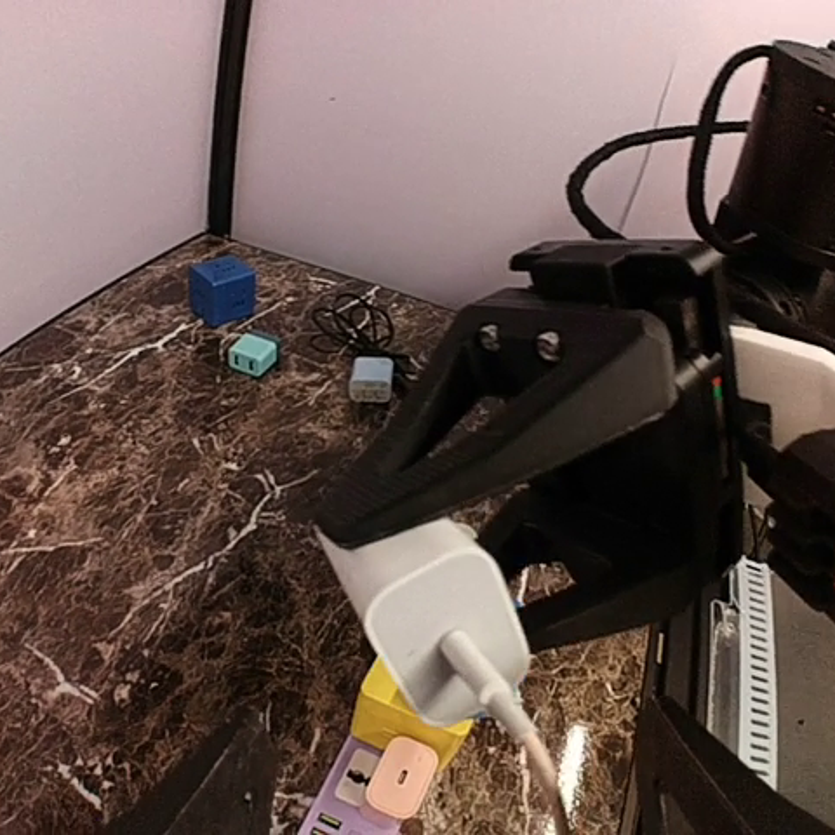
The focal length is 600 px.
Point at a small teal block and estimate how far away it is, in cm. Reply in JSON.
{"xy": [254, 355], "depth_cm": 58.7}
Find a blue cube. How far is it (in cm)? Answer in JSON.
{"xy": [223, 282], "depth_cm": 62.1}
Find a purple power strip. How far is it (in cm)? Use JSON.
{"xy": [336, 809], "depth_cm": 27.4}
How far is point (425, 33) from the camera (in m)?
0.661
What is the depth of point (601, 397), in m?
0.116
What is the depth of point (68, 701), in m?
0.302
